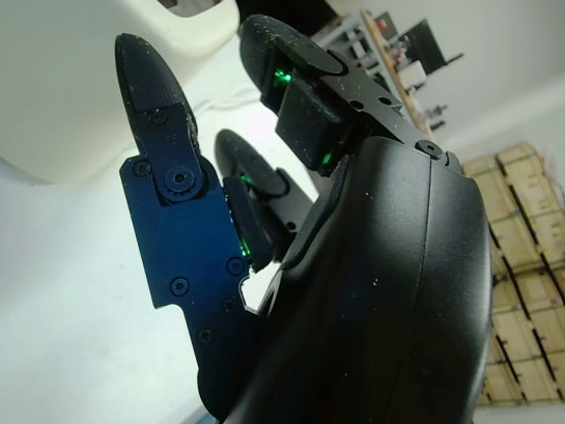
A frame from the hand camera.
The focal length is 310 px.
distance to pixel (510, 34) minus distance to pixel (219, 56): 7.8 ft
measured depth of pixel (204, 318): 0.2 ft
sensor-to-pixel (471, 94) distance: 10.0 ft
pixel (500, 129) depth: 9.7 ft
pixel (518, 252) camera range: 8.9 ft
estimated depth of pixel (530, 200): 8.7 ft
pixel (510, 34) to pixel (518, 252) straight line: 6.4 ft
